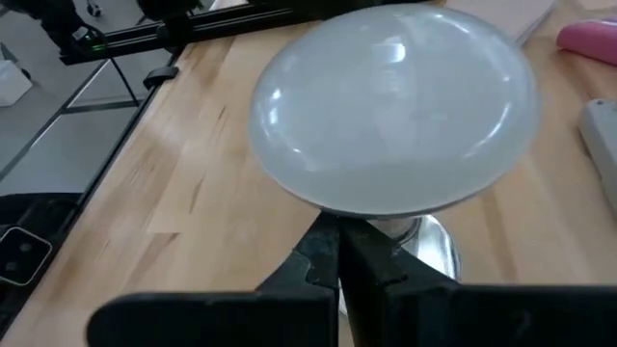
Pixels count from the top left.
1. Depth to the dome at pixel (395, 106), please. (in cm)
9.5 centimetres.
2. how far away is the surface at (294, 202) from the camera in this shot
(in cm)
28.7 centimetres.
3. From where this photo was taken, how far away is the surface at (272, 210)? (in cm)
28.7 centimetres.
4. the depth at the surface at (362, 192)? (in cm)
8.8 centimetres.
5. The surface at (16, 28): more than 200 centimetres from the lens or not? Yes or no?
Yes.
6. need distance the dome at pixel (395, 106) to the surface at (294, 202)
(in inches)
8.0 inches.
